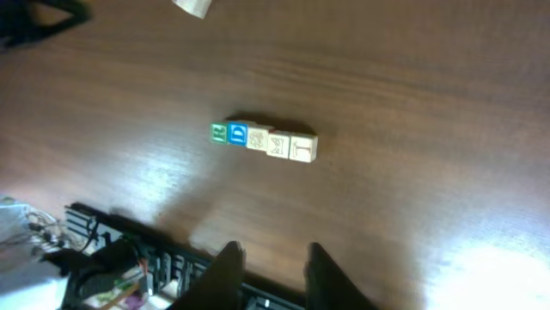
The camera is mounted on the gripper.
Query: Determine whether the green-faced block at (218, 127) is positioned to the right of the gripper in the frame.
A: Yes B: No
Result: B
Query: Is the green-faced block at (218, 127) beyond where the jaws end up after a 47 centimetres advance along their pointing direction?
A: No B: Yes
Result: A
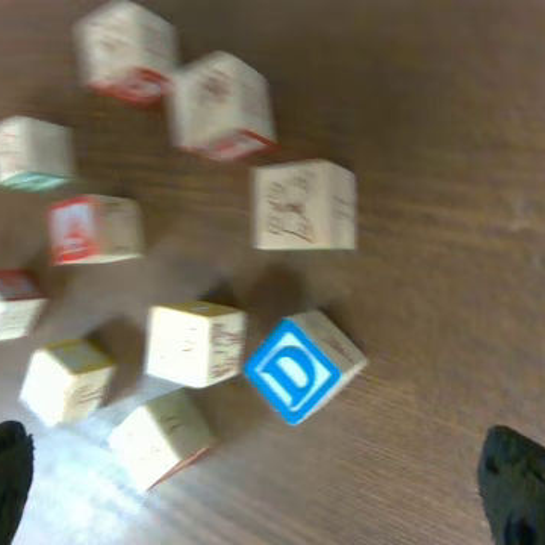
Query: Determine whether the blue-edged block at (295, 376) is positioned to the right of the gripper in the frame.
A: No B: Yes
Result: B
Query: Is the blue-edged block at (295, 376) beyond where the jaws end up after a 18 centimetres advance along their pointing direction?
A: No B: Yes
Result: A
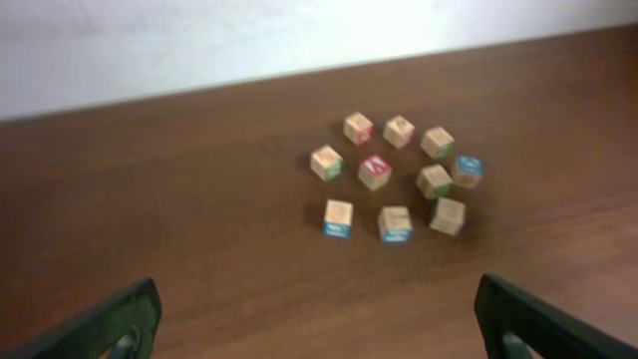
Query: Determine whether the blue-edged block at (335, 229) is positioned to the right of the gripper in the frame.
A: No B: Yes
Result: B
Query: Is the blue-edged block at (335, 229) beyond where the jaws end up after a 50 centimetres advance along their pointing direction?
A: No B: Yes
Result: A
